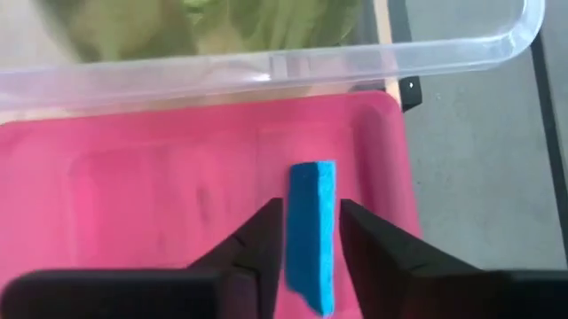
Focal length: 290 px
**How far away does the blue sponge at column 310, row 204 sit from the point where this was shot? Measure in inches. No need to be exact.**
Looks like 8 in.

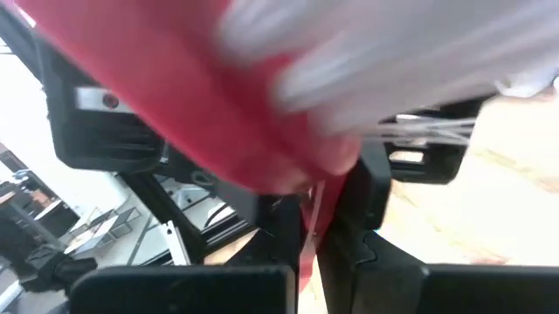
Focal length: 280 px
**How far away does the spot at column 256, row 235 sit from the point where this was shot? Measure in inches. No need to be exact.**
Looks like 3 in.

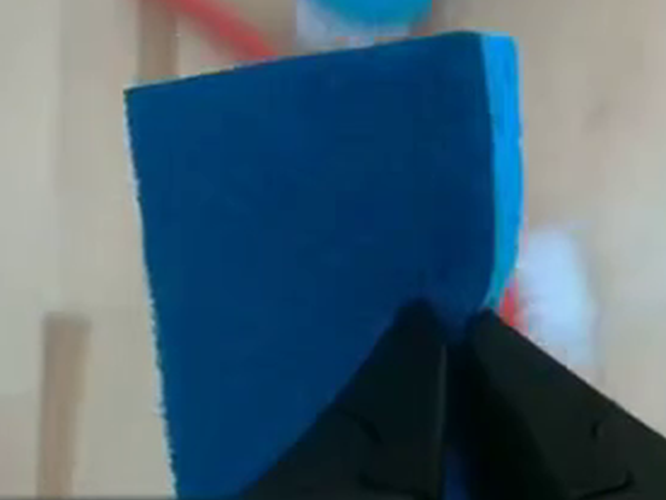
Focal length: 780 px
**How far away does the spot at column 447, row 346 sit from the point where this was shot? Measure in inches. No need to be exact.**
Looks like 4 in.

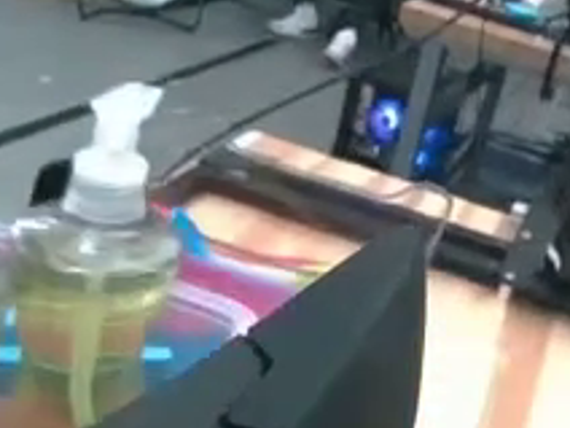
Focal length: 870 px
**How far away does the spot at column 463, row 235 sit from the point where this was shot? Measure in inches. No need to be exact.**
Looks like 34 in.

